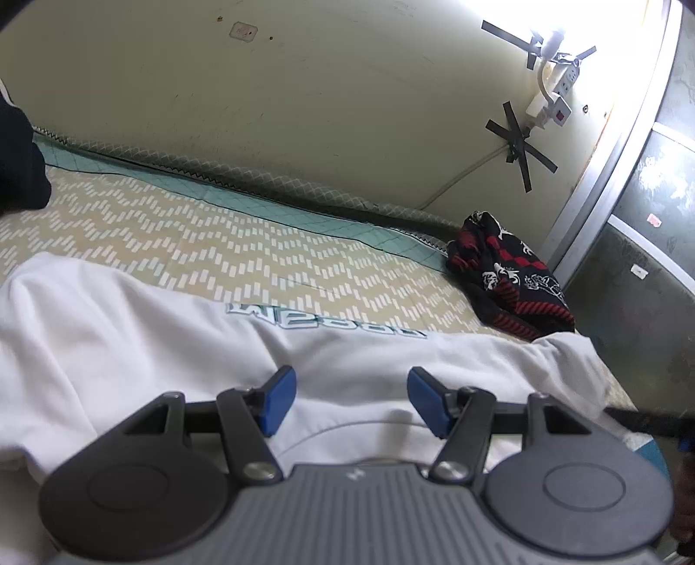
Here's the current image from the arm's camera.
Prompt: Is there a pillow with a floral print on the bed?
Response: No, there is no floral pillow in view.

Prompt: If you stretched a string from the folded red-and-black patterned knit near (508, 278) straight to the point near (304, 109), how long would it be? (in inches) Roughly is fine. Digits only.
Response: 15

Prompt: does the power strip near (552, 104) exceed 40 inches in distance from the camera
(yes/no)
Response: No.

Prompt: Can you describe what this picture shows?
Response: A gripper with blue-tipped fingers is in front of a white garment with lettering on a tan patterned bed, with a folded red-and-black patterned cloth behind it and power outlets taped to a pale wall.

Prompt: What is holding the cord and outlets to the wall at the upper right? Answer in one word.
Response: Tape

